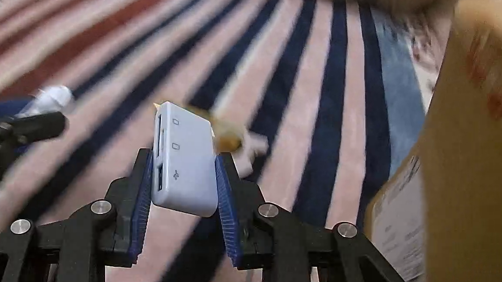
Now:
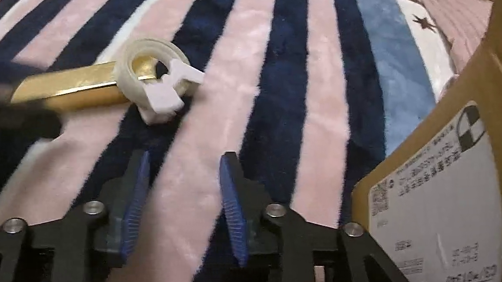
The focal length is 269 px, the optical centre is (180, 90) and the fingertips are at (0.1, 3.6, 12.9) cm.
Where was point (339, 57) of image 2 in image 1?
[362, 123]
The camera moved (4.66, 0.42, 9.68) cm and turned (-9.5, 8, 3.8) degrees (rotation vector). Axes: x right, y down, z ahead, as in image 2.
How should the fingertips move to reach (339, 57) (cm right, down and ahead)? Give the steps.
In image 1: (362, 123)
Lens distortion: too large to triangulate
Depth ≈ 17.8 cm
Right of the camera ≈ 12.1 cm
Down from the camera ≈ -2.5 cm
Offset = (right, down, depth) − fingertips = (12.1, -2.5, 17.8) − (0.1, 3.6, 12.9) = (12.0, -6.1, 4.9) cm
Between the fingers? no
